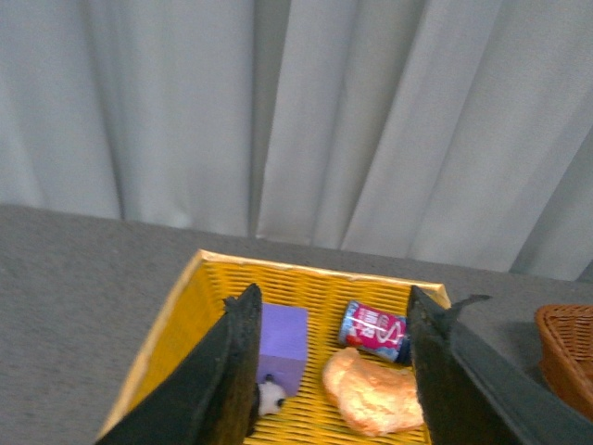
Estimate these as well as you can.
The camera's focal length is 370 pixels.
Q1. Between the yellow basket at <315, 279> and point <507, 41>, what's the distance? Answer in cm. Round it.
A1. 32 centimetres

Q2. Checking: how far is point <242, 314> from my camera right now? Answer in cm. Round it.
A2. 8 centimetres

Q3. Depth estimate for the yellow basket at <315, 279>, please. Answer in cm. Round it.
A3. 41 centimetres

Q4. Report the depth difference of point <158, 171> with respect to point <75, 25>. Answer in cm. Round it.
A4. 10 centimetres

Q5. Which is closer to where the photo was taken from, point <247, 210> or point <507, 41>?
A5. point <507, 41>

